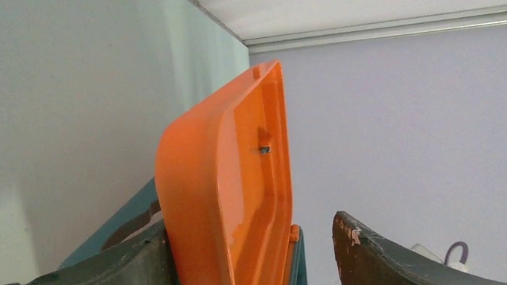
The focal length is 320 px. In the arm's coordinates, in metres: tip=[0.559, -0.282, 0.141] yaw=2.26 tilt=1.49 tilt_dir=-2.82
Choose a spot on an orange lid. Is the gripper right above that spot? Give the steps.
Orange lid: pixel (230, 201)
Going straight down, the gripper lands at: (32, 229)
Offset right in the picture ≈ 0.068 m
Offset up in the picture ≈ 0.027 m
Picture right, in the arm's axes = (cos(yaw), sin(yaw)) = (cos(2.26), sin(2.26)) = (-0.636, 0.772)
Picture up, in the arm's axes = (-sin(yaw), cos(yaw)) = (-0.772, -0.636)
Move = offset right · picture right + offset up · picture up = 0.068 · (-0.636, 0.772) + 0.027 · (-0.772, -0.636) = (-0.064, 0.035) m
Goal = tip + move = (0.559, -0.282) + (-0.064, 0.035) = (0.495, -0.247) m
Distance to move = √((-0.064)² + 0.035²) = 0.073 m
Lined up (within 0.02 m)? 0.073 ≥ 0.02, so no
